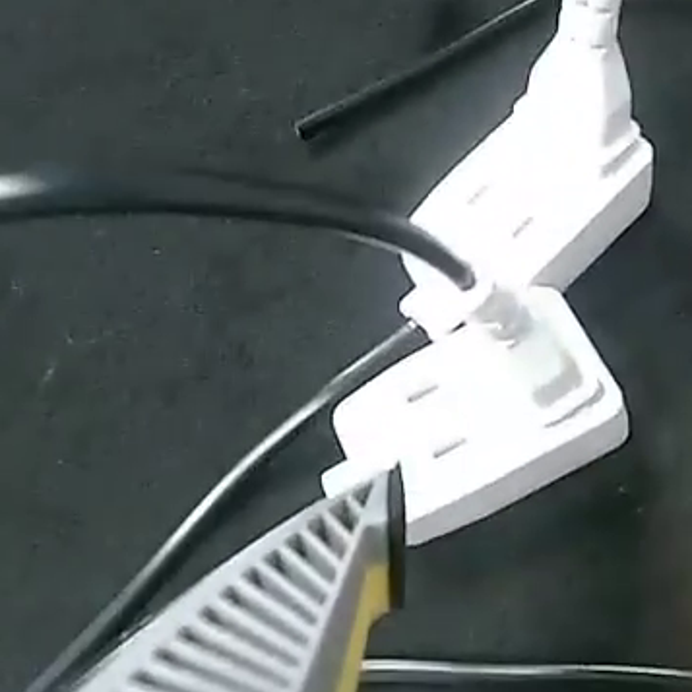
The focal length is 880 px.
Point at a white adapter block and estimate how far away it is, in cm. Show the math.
Location: (483, 419)
Edge pixels: (425, 350), (508, 505)
Size in pixels = √((508 - 425)² + (505 - 350)²) = 176 px
Actual size ≈ 3.1 cm
Distance from the camera = focal length × actual size / size in pixels = 880 × 3.1 / 176 = 15.5 cm
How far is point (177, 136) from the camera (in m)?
0.217
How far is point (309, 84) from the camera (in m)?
0.215
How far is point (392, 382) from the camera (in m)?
0.156
